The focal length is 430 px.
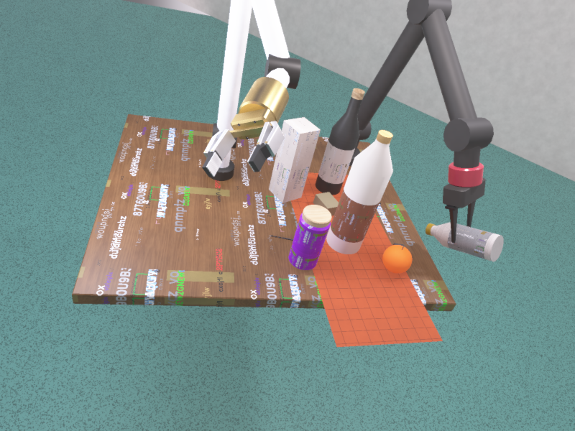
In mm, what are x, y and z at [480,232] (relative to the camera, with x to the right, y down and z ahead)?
(450, 39, 999)

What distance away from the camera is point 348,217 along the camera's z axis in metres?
0.982

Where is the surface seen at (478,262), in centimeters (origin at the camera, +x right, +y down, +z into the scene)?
(106.8, 26.3, 239.9)

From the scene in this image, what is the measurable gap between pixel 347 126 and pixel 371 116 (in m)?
0.198

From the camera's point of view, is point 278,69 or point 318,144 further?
point 318,144

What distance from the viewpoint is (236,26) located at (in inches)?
36.42

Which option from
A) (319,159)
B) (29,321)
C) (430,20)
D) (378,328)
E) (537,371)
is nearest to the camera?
(378,328)

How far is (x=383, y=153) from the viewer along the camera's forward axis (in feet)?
2.939

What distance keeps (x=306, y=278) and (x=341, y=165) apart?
14.29 inches

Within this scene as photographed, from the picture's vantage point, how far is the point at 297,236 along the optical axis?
3.057ft

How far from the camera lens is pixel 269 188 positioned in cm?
118.4

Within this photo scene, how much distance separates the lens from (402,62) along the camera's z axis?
1116mm

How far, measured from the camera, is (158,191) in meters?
1.086

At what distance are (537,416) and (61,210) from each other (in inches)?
88.91

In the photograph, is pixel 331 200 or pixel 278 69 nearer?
pixel 278 69

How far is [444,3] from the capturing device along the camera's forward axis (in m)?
1.005

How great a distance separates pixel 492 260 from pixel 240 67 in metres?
0.731
